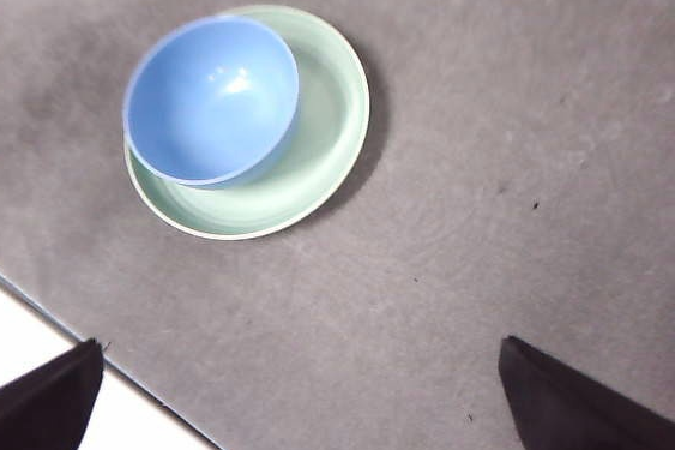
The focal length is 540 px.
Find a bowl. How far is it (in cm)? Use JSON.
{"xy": [212, 95], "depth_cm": 44.0}
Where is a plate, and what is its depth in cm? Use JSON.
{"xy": [260, 208], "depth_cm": 41.0}
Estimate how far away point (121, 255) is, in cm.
43.3
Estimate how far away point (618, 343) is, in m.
0.334
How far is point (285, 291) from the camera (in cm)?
39.2
